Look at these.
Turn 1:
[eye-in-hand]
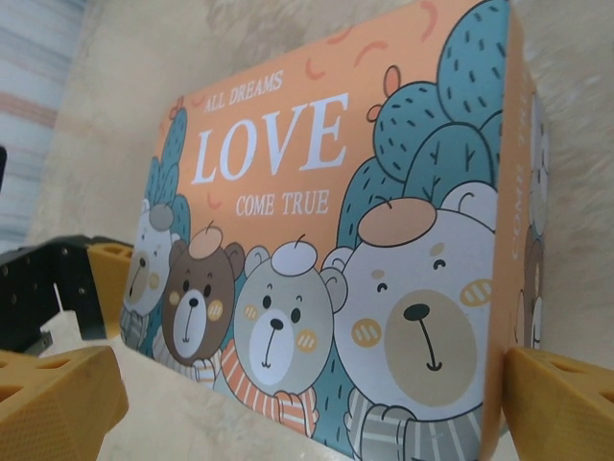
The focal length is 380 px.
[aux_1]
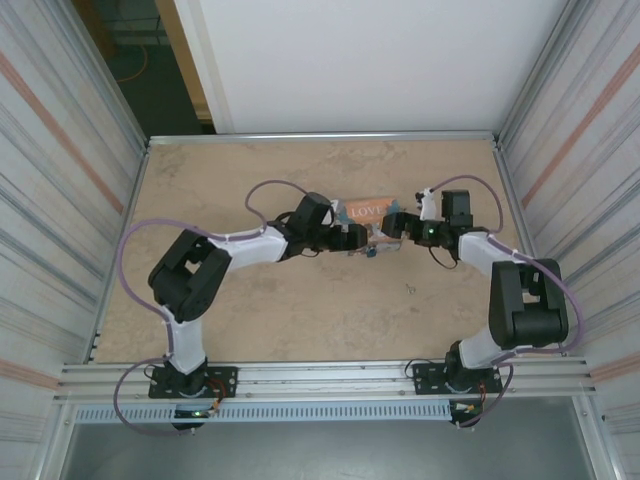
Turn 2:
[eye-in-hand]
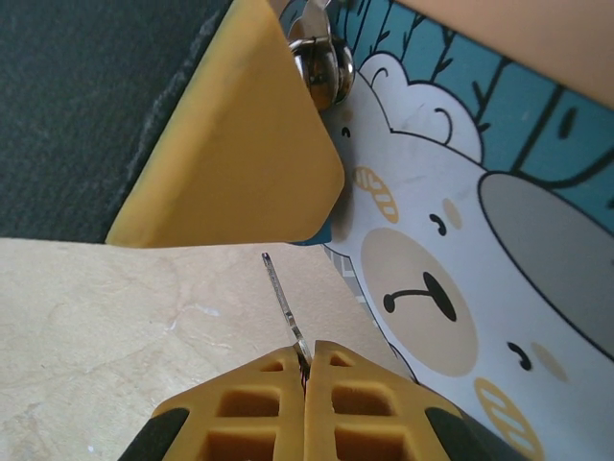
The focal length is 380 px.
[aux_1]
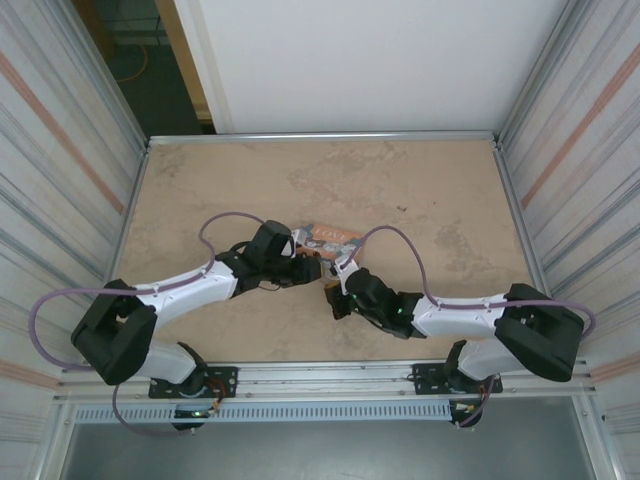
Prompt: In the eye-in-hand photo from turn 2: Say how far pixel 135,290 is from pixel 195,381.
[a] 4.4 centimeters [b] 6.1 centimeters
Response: b

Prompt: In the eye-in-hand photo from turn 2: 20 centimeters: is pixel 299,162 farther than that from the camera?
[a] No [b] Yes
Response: a

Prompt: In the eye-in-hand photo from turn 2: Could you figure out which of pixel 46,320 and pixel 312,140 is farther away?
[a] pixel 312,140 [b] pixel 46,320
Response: b

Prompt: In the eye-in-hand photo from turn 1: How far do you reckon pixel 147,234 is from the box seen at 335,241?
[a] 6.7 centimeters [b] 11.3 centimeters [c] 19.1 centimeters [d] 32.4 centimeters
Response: b

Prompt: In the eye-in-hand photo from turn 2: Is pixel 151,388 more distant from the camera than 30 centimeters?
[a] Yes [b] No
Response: b

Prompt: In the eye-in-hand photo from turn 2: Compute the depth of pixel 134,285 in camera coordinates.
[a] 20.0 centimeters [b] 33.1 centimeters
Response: a

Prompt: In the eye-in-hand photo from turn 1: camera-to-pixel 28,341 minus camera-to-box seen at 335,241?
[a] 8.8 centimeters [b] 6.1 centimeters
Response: a

